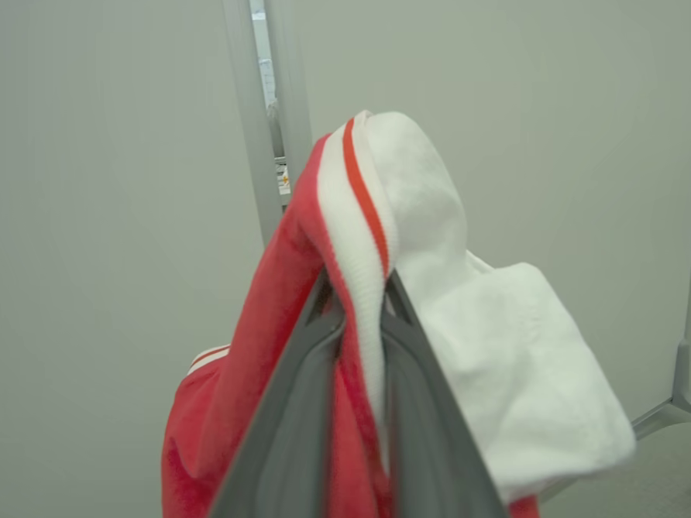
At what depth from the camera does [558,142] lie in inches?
26.21

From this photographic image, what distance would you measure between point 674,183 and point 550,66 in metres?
0.467

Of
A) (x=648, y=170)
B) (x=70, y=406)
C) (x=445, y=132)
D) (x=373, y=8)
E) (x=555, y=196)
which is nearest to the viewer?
(x=70, y=406)

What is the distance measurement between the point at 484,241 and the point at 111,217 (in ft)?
1.810

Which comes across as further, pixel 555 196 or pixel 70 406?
pixel 555 196

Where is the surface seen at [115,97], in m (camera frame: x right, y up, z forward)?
(-0.252, 0.177, 0.402)

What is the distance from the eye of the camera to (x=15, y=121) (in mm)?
370

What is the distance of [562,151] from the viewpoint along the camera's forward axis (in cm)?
67.3

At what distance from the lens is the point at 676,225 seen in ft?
2.825

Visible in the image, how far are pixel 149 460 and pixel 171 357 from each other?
0.143m

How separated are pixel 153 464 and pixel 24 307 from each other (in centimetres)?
25.3

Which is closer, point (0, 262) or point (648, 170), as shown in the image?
point (0, 262)

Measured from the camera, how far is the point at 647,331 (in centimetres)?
89.7

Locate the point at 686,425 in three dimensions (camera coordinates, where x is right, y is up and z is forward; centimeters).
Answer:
(51.8, -25.4, 56.0)

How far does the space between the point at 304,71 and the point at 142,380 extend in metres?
0.436

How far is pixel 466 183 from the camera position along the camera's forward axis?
608mm

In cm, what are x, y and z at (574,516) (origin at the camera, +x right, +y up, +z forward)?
(27.2, -30.7, 44.4)

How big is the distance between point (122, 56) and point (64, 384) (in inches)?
14.96

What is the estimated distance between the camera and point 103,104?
0.398 metres

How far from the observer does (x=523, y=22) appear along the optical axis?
58.2 centimetres

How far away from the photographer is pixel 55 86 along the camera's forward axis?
1.237 ft

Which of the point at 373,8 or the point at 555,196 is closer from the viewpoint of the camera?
the point at 373,8

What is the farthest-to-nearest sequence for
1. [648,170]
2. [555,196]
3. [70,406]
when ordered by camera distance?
[648,170], [555,196], [70,406]
